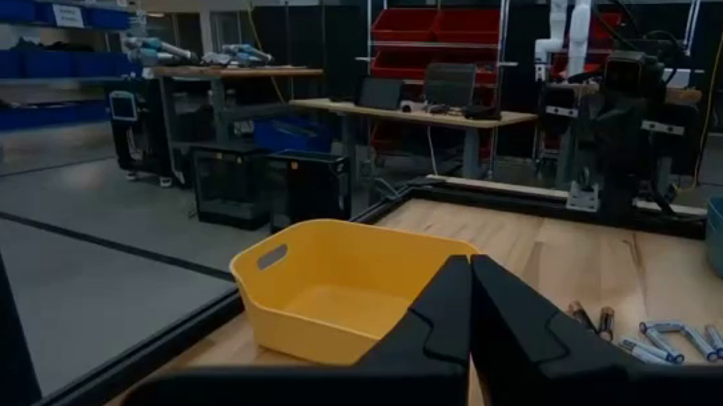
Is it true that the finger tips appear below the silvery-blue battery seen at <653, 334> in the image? No
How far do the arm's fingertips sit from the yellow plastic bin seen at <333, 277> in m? 0.387 m
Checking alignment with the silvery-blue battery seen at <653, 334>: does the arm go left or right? Right
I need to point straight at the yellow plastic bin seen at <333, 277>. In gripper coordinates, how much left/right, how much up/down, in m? 0.114 m left, then 0.187 m down
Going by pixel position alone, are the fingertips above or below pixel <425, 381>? Above
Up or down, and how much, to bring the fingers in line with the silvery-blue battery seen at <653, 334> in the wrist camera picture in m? 0.209 m down
